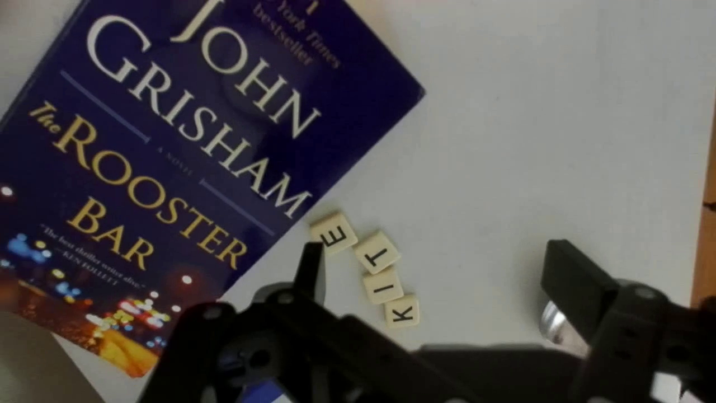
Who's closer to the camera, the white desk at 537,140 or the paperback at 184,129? the paperback
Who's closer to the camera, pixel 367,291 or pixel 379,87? pixel 379,87
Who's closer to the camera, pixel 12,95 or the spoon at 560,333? pixel 12,95
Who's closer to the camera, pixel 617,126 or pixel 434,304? pixel 617,126
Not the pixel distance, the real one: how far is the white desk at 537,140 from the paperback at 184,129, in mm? 153 mm
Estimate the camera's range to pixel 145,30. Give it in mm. 138 mm
